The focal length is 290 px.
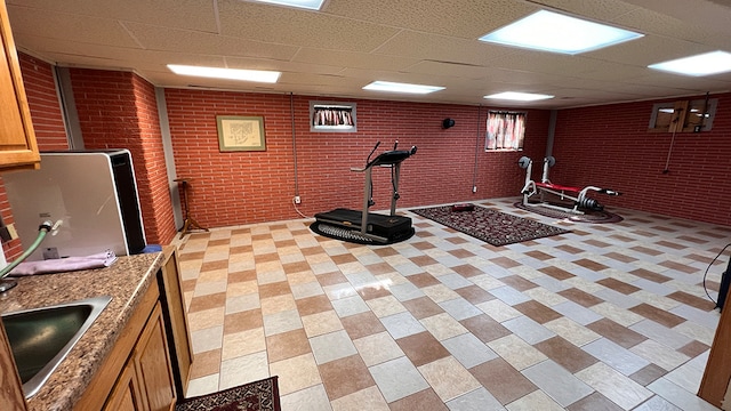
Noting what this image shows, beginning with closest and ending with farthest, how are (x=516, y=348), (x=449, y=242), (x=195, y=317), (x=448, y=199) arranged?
1. (x=516, y=348)
2. (x=195, y=317)
3. (x=449, y=242)
4. (x=448, y=199)

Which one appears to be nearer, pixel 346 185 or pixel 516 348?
pixel 516 348

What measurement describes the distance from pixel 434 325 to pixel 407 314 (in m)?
0.25

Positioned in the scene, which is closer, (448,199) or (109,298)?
(109,298)

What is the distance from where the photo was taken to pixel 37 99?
8.82 ft

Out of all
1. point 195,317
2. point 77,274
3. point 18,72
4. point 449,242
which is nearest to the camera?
point 18,72

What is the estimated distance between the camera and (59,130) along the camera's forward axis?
299cm

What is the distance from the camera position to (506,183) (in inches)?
288

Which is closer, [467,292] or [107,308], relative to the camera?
[107,308]

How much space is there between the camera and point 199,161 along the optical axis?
464cm

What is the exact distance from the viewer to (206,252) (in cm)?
386

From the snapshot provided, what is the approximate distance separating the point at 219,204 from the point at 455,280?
3.92 meters

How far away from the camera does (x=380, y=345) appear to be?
2111 millimetres

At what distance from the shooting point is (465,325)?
2.33 meters

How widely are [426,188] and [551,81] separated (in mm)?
3041

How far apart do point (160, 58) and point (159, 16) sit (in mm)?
1176

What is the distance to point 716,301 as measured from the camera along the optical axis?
2.58m

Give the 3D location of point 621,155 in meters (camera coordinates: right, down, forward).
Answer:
(5.35, -1.04, 6.06)

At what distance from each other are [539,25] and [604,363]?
2.42m

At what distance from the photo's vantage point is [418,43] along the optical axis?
2.47 m

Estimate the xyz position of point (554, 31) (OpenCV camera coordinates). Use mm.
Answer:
(1496, -1379, 2299)

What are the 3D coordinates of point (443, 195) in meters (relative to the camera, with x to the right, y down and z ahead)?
(1.80, -0.22, 6.66)

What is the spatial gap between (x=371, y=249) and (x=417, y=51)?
2.42 meters
